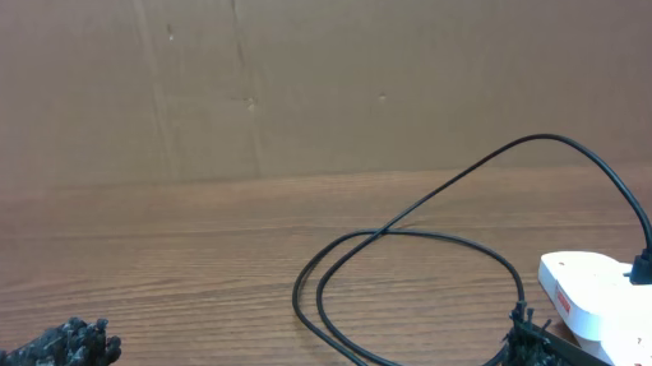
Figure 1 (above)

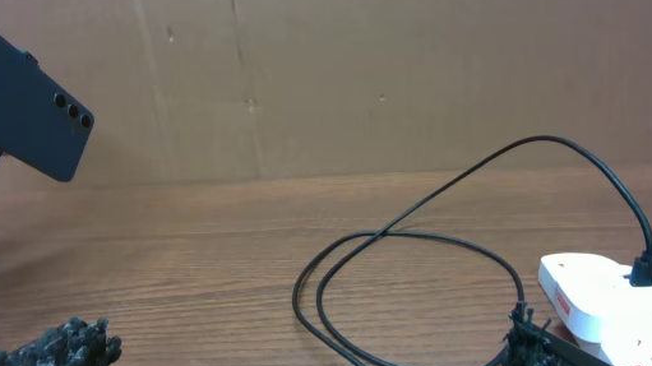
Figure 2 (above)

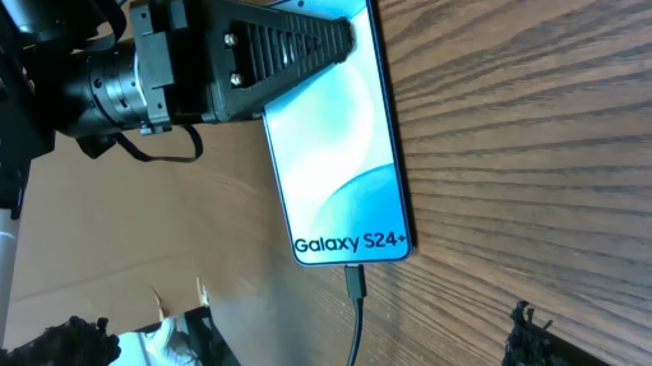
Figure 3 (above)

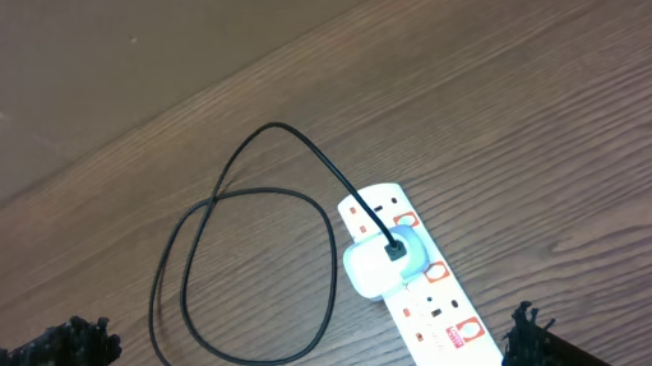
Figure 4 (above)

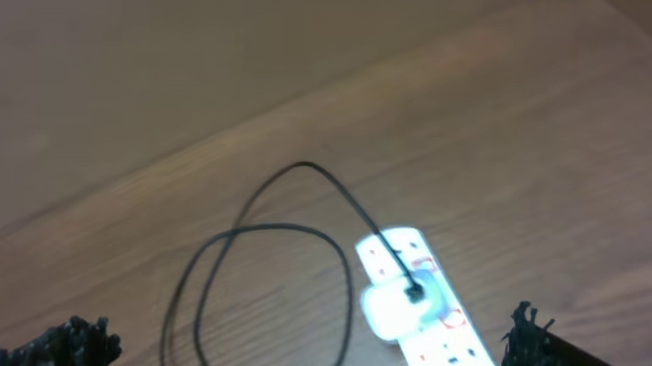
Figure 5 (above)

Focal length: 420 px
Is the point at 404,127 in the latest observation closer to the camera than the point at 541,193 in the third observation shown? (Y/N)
N
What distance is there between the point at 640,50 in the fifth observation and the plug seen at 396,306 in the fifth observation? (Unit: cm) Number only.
42.2
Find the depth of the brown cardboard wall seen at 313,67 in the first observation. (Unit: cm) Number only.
58.0
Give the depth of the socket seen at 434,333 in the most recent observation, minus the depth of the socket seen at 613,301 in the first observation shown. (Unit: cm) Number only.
9.3
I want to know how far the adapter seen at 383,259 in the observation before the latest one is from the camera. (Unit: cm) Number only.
35.1
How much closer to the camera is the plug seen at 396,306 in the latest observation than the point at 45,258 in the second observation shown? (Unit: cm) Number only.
13.3
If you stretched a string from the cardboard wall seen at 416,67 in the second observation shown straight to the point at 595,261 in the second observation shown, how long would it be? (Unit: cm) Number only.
32.9
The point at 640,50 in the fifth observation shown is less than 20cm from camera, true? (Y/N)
N
